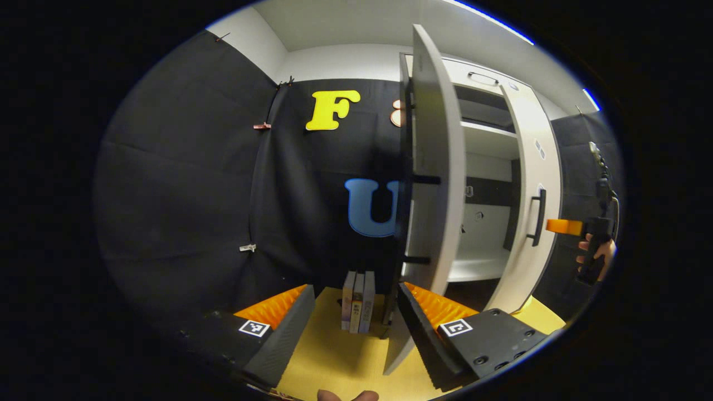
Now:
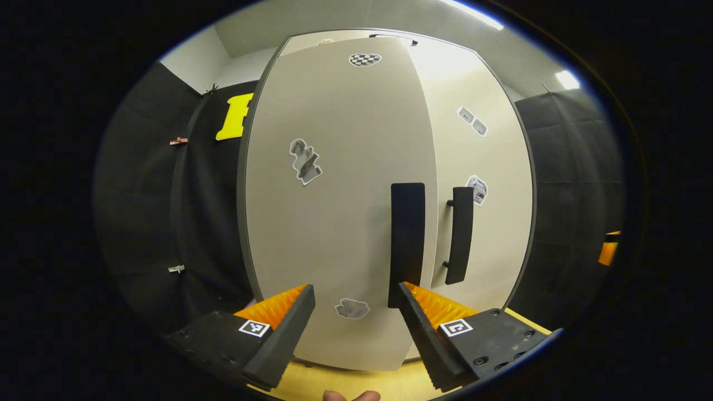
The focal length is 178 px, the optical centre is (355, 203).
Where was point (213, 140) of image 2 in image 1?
[303, 129]
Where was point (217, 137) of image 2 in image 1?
[307, 127]
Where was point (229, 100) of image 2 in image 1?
[314, 94]
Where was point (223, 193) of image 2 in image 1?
[314, 179]
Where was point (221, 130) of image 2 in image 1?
[311, 121]
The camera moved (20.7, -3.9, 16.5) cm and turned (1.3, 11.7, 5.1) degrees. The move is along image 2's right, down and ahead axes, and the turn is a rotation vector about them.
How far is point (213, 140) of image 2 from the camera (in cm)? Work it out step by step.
Match in image 1: (303, 129)
Lens distortion: too large to triangulate
Depth by eye ≈ 60.8 cm
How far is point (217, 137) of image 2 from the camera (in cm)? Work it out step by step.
Match in image 1: (307, 127)
Lens distortion: too large to triangulate
Depth by eye ≈ 61.3 cm
